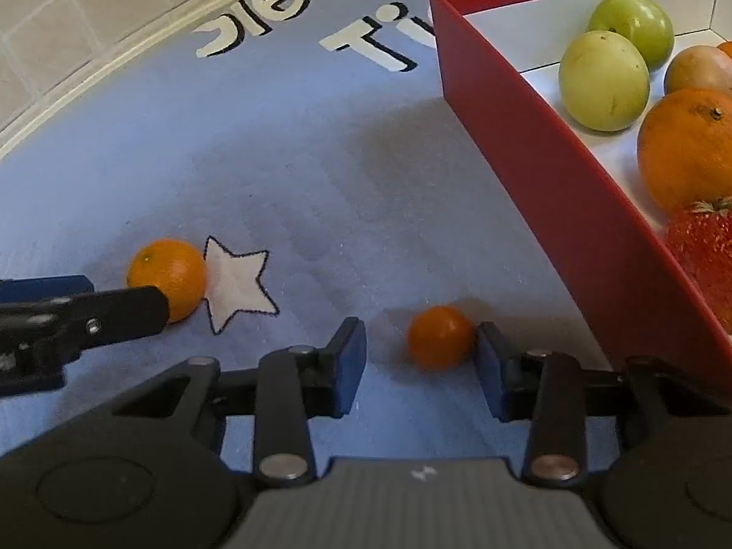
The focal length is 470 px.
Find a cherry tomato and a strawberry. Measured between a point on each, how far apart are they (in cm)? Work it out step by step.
Cherry tomato: pixel (441, 336), depth ≈ 15.2 cm
Strawberry: pixel (721, 244), depth ≈ 12.6 cm
Offset in the image plane ≈ 9.4 cm
Depth offset = 15.2 − 12.6 = 2.6 cm
Straight-line distance = √(offset in the image plane² + depth offset²) = √(9.4² + 2.6²) = 9.8 cm
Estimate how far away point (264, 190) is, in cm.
22.9
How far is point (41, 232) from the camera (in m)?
0.243
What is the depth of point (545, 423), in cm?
6.7
